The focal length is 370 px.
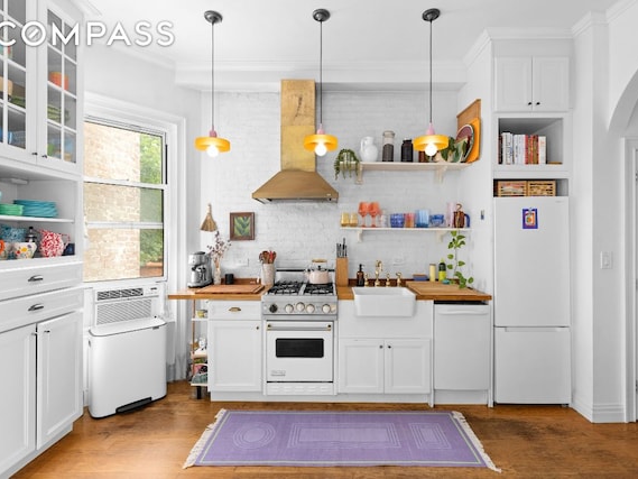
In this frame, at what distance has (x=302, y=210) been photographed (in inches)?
157

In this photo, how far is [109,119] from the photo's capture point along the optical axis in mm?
3496

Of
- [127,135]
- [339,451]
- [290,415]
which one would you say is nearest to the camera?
[339,451]

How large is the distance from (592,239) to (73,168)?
12.9ft

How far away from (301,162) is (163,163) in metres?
1.43

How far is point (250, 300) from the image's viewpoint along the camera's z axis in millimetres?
3255

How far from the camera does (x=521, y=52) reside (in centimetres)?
313

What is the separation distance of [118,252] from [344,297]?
2155 millimetres

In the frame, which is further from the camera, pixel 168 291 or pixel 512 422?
pixel 168 291

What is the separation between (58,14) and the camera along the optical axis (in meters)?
2.58

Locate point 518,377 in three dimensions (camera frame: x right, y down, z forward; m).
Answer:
(1.69, 1.17, 3.10)

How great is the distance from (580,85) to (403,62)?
156 cm

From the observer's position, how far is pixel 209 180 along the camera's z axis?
404 centimetres

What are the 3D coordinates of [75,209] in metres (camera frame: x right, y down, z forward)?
(-1.75, -0.22, 2.76)

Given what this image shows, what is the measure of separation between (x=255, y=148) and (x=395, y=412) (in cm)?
289

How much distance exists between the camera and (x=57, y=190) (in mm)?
2758

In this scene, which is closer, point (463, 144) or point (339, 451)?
point (339, 451)

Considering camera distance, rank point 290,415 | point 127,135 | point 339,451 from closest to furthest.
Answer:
point 339,451 → point 290,415 → point 127,135

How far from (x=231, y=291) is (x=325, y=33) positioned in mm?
2375

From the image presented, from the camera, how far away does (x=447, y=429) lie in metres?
2.77

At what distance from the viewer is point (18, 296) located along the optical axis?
7.47ft

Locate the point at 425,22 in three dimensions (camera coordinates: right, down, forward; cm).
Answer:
(88, -178, 304)

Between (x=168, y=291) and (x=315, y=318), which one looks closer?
(x=315, y=318)
